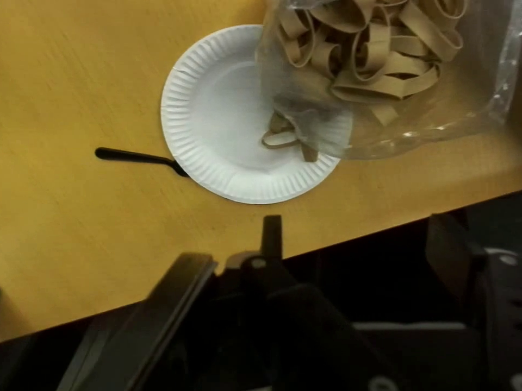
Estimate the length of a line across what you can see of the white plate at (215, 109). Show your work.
Physical size ≈ 21.8 cm
Edges: (191, 46), (281, 201)
Size in pixels = √((281 - 191)² + (201 - 46)²) = 179 px
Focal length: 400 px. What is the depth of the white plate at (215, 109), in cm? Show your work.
Distance from the camera = focal length × physical size / size in pixels = 400 × 21.8 / 179 = 48.7 cm
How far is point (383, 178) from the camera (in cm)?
52.9
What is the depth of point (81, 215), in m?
0.575
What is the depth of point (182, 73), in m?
0.450
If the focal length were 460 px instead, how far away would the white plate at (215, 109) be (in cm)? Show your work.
Distance from the camera = focal length × physical size / size in pixels = 460 × 21.8 / 179 = 56.0 cm
